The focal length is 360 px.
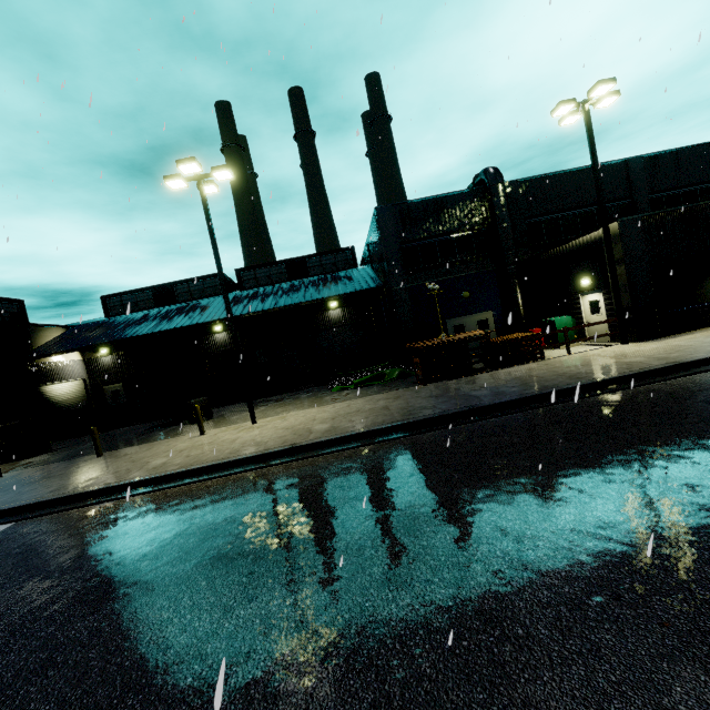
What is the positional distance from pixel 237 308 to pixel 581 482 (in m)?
22.7

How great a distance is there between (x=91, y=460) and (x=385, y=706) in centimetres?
1484

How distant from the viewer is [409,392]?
1402cm

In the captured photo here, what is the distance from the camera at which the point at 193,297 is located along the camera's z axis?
1251 inches

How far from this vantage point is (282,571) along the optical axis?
15.4 feet

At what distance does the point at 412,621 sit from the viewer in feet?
11.4

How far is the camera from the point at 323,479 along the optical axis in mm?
7574

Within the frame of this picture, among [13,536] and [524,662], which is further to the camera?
[13,536]

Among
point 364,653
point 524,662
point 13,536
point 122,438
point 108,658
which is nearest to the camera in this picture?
point 524,662

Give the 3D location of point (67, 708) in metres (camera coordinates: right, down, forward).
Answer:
(-2.69, 3.30, 3.32)

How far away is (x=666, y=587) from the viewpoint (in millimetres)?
3285

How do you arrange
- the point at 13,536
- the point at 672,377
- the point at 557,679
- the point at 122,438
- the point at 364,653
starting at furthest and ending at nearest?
the point at 122,438, the point at 672,377, the point at 13,536, the point at 364,653, the point at 557,679

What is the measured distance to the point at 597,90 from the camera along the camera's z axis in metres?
13.2

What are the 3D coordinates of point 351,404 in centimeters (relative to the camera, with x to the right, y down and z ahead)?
(-15, 195, 1401)

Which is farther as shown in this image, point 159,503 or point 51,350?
point 51,350

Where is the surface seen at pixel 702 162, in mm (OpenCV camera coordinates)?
(22012, -12182, 22469)

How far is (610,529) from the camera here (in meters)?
4.21

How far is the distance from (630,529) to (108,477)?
12329 mm

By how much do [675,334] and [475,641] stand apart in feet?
55.8

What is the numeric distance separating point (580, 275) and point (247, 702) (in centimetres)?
1957

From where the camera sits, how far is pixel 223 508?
7.15 meters

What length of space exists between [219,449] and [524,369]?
446 inches

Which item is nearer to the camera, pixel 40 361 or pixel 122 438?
pixel 122 438
